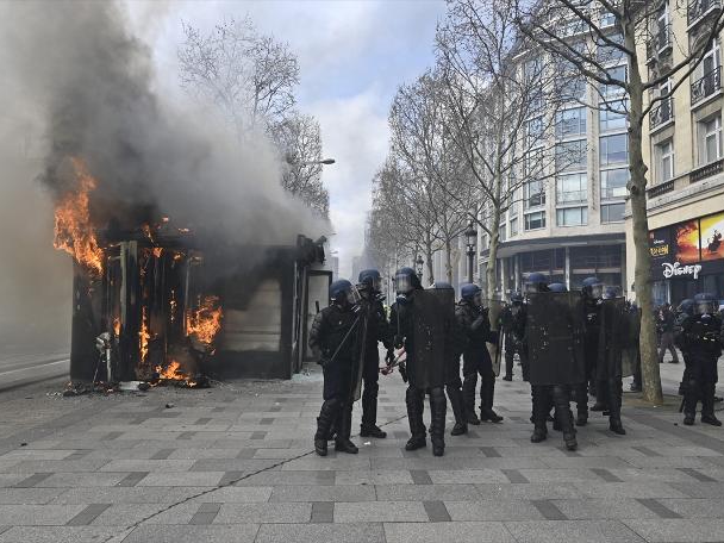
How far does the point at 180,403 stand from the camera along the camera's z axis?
7938mm

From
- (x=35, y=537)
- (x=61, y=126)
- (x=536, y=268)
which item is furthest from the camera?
(x=536, y=268)

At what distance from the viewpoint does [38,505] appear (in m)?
3.84

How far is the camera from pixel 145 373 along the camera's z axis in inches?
361

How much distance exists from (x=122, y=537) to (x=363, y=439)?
2911 mm

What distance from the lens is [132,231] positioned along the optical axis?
8.94 m

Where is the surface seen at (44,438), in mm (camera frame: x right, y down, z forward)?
(-3344, 1763, 5788)

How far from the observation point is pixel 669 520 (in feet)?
11.5

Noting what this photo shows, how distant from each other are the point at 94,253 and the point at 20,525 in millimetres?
6090

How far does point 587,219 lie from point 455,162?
2750cm

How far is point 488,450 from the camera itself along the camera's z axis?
533 cm

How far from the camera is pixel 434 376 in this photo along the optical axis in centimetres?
524

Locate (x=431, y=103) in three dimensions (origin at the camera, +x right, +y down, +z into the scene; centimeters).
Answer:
(263, -635, 2056)

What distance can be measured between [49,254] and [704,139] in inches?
837

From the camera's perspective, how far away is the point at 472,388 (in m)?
6.62

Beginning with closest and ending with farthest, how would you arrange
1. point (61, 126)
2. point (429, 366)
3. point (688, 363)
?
1. point (429, 366)
2. point (688, 363)
3. point (61, 126)

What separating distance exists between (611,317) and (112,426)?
5.89 meters

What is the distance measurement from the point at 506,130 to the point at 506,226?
111ft

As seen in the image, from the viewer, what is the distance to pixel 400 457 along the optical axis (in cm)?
507

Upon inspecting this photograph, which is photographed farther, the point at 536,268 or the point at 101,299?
the point at 536,268

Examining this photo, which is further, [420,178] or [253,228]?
[420,178]

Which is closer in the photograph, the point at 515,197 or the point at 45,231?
the point at 45,231

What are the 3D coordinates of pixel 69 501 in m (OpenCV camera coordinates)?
(-2.08, 1.64, 3.91)
